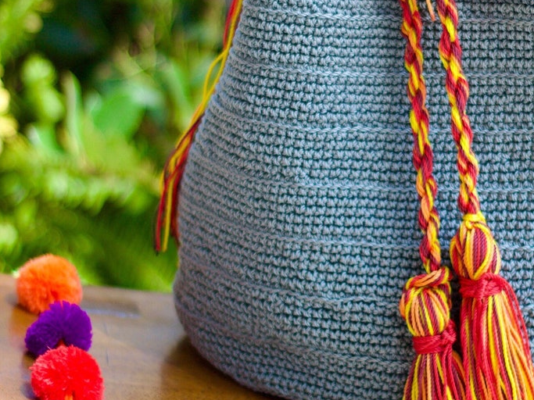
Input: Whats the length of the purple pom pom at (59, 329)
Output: 3.8 centimetres
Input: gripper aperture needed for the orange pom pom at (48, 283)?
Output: 3.8 centimetres
